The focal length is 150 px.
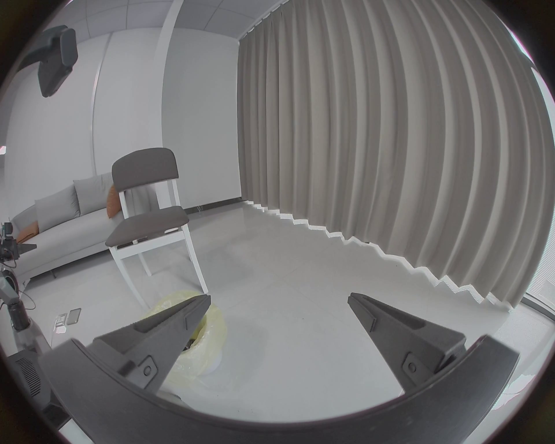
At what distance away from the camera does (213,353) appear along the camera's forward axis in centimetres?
33.6

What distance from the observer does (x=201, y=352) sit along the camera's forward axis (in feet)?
0.974
